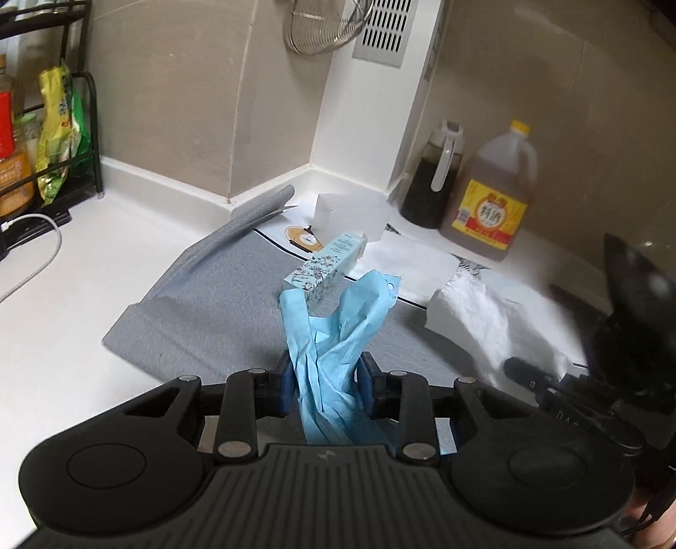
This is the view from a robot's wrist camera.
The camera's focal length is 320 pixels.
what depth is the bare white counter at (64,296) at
~9.5 in.

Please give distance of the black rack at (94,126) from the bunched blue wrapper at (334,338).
~19.8 in.

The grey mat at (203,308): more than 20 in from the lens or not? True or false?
False.

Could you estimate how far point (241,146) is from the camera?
~13.0 in.

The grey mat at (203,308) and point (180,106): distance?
~9.9 in.

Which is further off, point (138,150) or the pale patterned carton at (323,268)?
Point (138,150).

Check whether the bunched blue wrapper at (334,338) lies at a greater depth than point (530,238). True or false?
False.

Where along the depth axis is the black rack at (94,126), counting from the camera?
~13.6 in.

